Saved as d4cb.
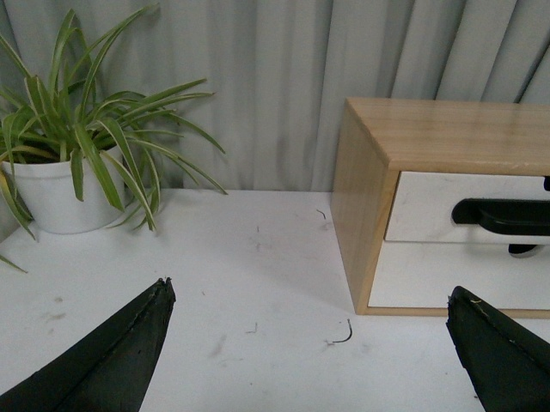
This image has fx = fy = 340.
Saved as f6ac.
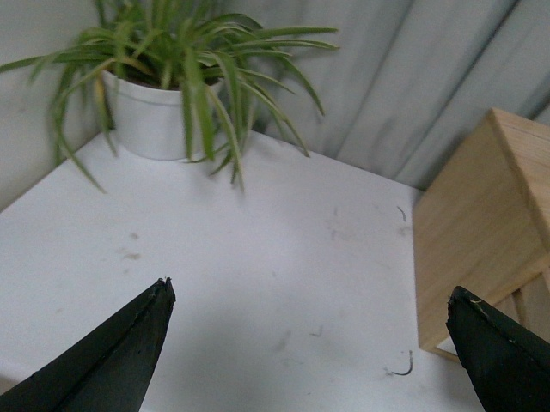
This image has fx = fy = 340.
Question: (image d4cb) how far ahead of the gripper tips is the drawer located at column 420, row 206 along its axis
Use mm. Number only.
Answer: 217

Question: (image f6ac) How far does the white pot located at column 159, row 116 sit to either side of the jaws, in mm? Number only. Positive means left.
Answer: 161

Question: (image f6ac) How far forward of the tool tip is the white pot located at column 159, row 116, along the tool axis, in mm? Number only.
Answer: 377

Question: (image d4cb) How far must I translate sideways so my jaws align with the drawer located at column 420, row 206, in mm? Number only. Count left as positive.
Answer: -135

